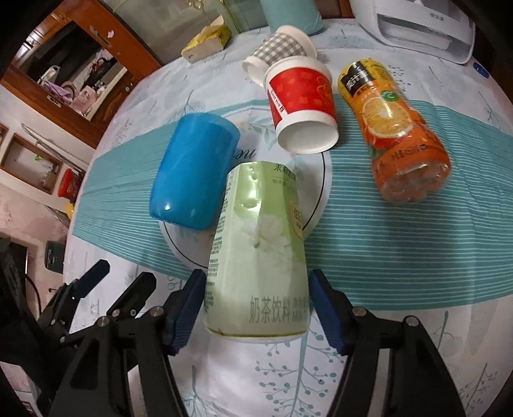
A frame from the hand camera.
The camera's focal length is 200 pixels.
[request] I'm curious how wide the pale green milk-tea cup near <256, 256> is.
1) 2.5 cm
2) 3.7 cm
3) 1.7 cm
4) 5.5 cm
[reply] 4
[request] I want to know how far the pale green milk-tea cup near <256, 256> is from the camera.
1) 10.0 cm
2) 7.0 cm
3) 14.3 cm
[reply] 1
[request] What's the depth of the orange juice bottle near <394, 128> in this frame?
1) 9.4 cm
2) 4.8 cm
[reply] 1
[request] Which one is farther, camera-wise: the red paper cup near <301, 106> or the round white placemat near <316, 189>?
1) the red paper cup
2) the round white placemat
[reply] 2
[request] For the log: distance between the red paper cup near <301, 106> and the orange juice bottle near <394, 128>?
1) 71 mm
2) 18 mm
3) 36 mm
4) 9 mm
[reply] 1
